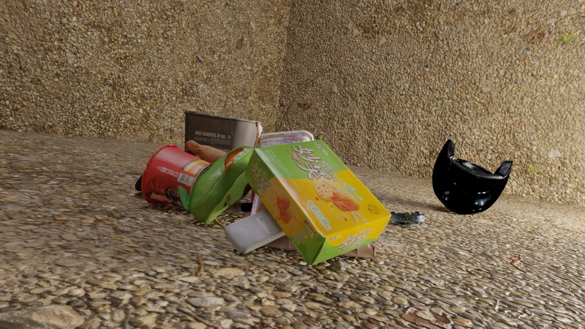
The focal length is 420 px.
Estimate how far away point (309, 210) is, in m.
0.675
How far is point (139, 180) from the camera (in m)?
1.013
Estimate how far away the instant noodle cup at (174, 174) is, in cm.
90.0
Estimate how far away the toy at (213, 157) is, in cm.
99.6
